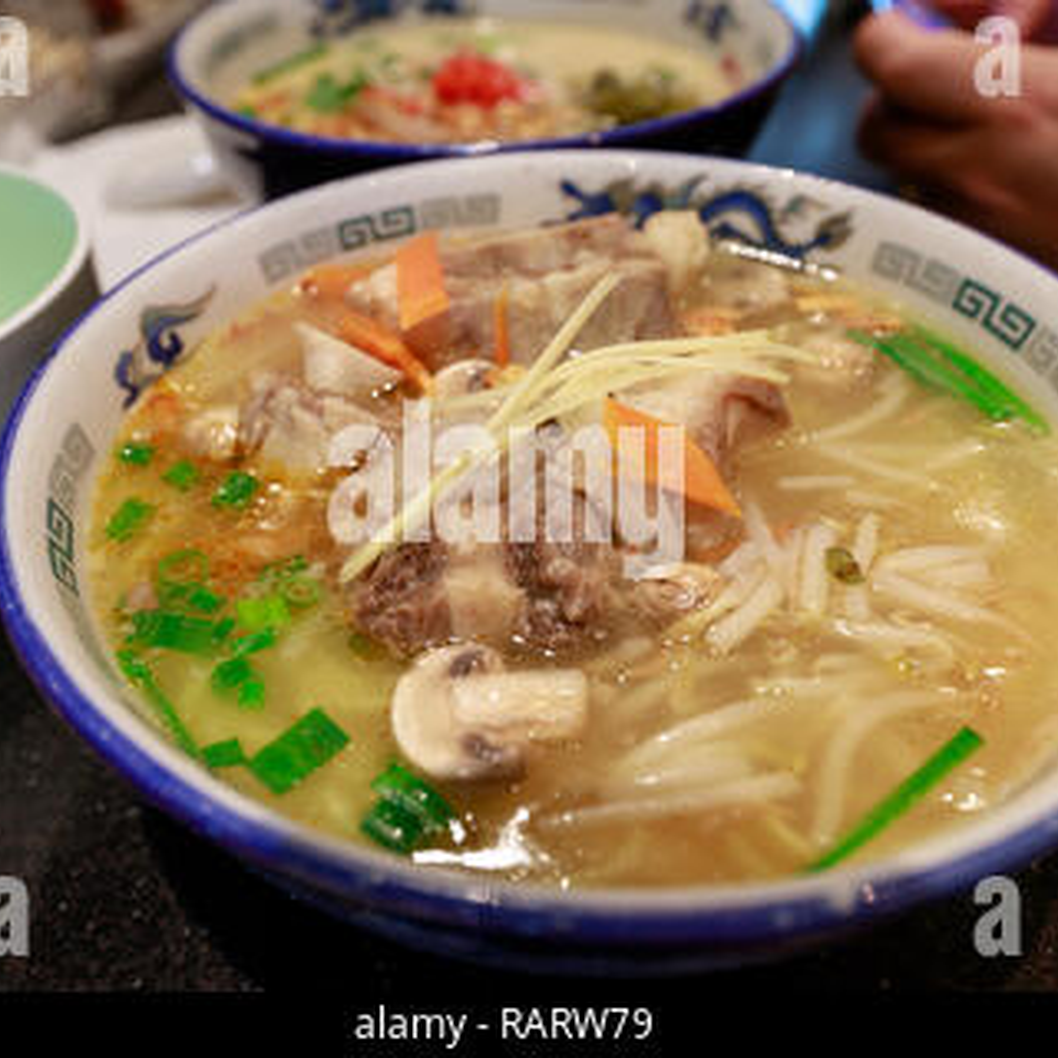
Q1. Work out how far the green herb garnish seen at column 953, row 375 is from the camera's viewpoint.
A) 0.261 m
B) 1.234 m
C) 0.438 m
D) 0.735 m
A1. A

Q2. Can you tell me whether the carrot slice seen at column 692, row 457 or the braised beef chunk seen at column 537, row 289 is closer to the camera?
A) the carrot slice
B) the braised beef chunk
A2. A

Q3. Compute the depth of the chopped green onion seen at column 900, row 798 in camera coordinates.
A) 0.190 m
B) 0.388 m
C) 0.093 m
A3. A

Q4. What is the distance between the camera and the sliced mushroom seen at column 481, row 712?
A) 0.305 m
B) 0.198 m
C) 0.129 m
D) 0.084 m
A4. B

Q5. Which is the more distant of the spot at column 910, row 381 and the spot at column 864, row 666?
A) the spot at column 910, row 381
B) the spot at column 864, row 666
A5. A

